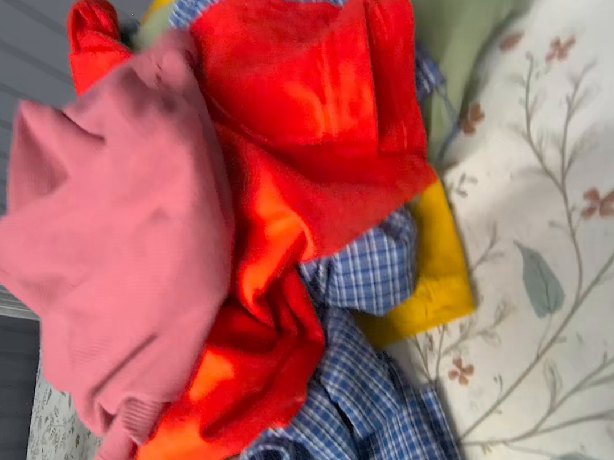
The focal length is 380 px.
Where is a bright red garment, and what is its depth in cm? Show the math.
Pixel: (306, 69)
Endpoints: (271, 426), (324, 3)
Apparent size = sqrt((324 - 271)^2 + (426 - 3)^2) = 426 px
Real size ≈ 19.4 cm
Depth = focal length * real size / apparent size = 380 * 19.4 / 426 = 17.3 cm
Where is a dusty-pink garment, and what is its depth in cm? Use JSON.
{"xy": [109, 246], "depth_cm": 16.6}
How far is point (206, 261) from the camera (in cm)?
14.8
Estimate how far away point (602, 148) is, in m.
0.159
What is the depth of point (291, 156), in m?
0.166
